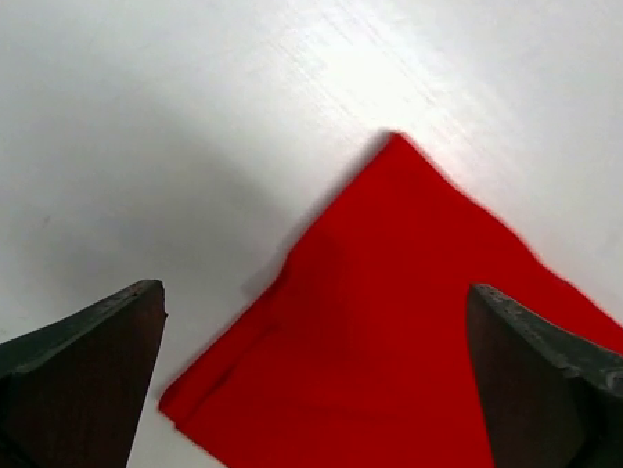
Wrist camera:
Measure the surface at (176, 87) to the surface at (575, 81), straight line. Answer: 20.4cm.
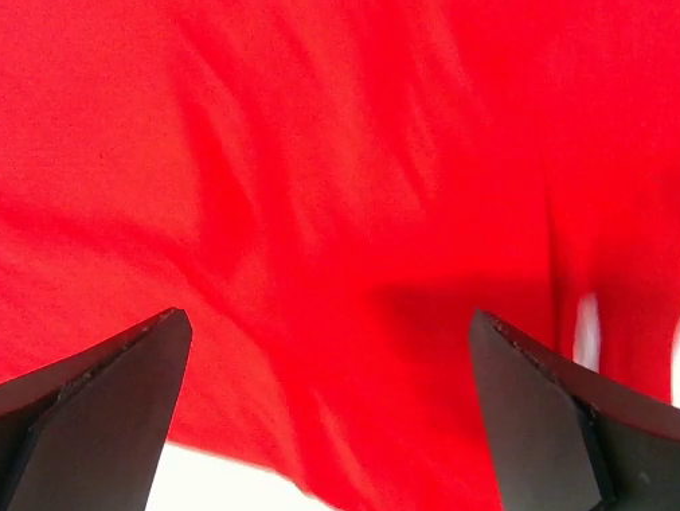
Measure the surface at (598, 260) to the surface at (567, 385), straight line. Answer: 11.7cm.
